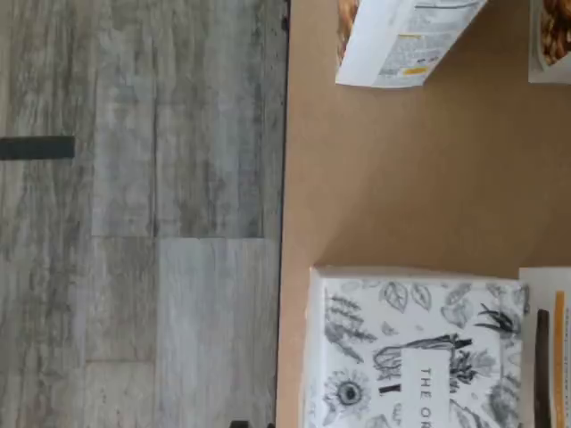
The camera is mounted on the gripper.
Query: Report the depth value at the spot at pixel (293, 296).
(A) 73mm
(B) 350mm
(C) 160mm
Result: B
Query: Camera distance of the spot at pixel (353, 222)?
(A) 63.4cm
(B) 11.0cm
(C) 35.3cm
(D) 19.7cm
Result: C
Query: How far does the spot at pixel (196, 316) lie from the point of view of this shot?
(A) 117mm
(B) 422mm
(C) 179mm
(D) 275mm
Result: B
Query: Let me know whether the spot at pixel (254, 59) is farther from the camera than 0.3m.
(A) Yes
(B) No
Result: A
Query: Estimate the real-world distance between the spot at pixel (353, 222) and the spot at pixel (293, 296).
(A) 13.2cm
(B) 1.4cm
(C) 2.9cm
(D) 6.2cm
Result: D
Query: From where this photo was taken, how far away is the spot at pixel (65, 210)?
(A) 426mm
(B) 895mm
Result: A
